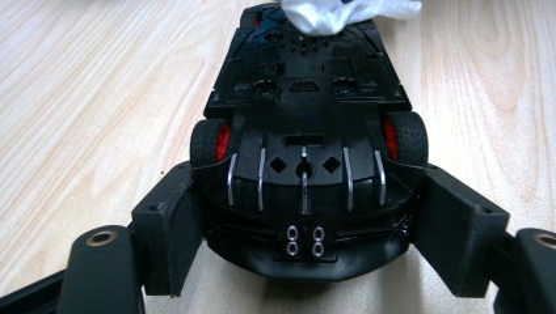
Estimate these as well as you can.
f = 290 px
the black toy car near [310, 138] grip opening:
6 cm
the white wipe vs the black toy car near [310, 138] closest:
the black toy car
